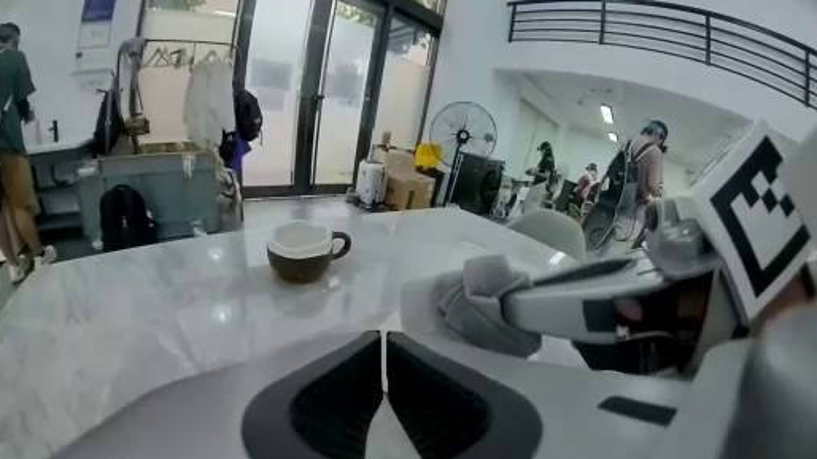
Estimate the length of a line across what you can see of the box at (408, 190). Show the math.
Actual size ≈ 53.4 cm
Edges: (387, 187), (431, 195)
Apparent size = √((431 − 387)² + (195 − 187)²) = 45 px
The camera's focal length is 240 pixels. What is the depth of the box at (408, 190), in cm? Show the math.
Depth = focal length × actual size ÷ apparent size = 240 × 53.4 ÷ 45 = 284.8 cm
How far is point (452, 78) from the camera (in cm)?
306.0
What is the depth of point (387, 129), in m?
3.12
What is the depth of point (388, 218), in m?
0.64
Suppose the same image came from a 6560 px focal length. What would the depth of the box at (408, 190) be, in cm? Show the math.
Depth = focal length × actual size ÷ apparent size = 6560 × 53.4 ÷ 45 = 7784.5 cm
